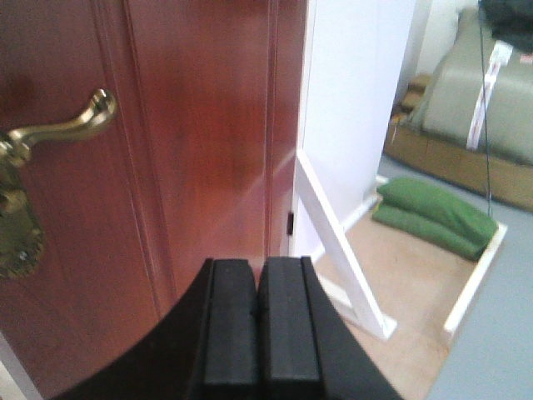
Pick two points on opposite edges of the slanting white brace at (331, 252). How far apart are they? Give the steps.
Actual size ≈ 60.0 cm
Edges: (294, 183), (377, 337)
Apparent size = √((377 − 294)² + (337 − 183)²) = 175 px
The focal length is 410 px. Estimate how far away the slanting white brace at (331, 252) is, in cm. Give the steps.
Distance from the camera = focal length × actual size ÷ apparent size = 410 × 60.0 ÷ 175 = 140.6 cm
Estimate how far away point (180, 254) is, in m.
0.75
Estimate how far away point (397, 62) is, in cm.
158.4
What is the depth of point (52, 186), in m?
0.45
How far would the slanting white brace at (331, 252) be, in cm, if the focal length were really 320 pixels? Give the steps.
Distance from the camera = focal length × actual size ÷ apparent size = 320 × 60.0 ÷ 175 = 109.7 cm
